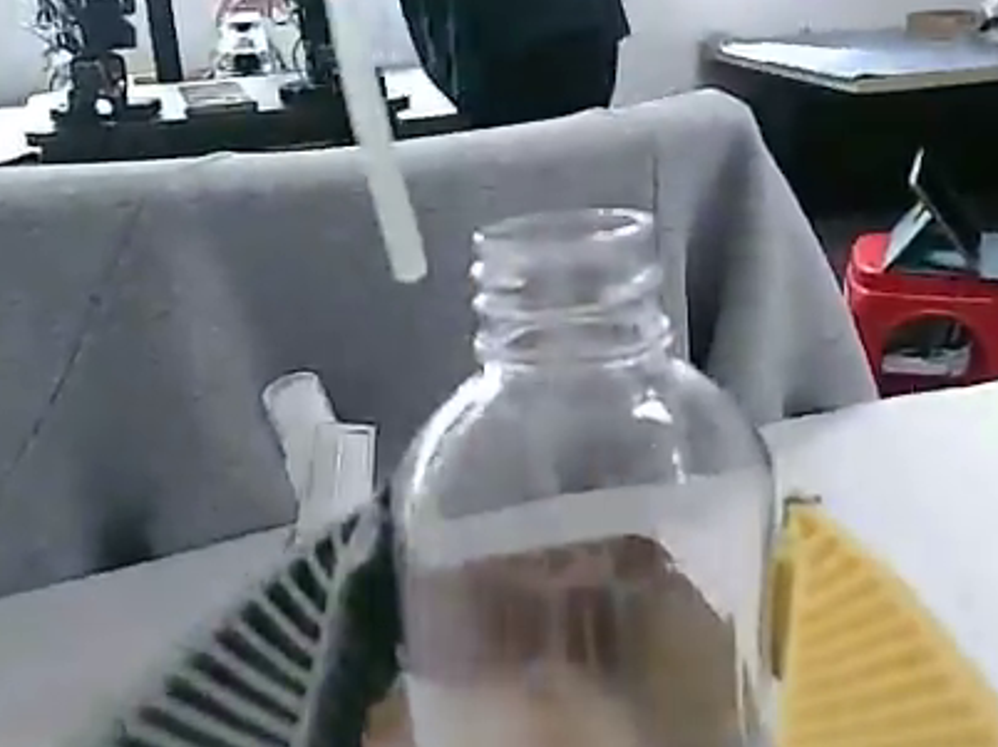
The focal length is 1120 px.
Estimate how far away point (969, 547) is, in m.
0.50
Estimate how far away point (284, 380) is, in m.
0.34
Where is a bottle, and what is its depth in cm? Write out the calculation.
Location: (582, 500)
Endpoints: (398, 550), (768, 550)
Size in the image = 768 - 398 = 370 px
True size ≈ 3.9 cm
Depth = focal length · true size / size in the image = 1120 · 3.9 / 370 = 11.8 cm
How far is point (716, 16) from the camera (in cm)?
249.6
